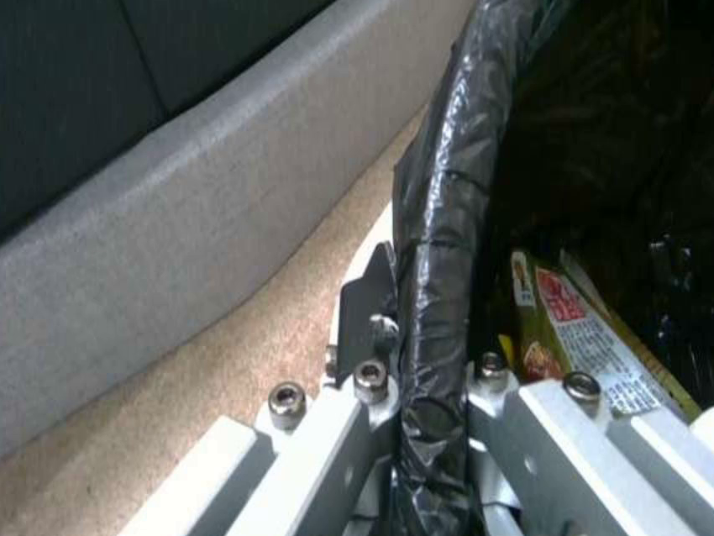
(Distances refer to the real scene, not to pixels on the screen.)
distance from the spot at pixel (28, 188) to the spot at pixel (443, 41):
56.0 cm
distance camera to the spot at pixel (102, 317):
38.4 cm
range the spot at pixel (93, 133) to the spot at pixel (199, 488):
33.5 cm
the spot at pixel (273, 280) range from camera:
50.6 cm
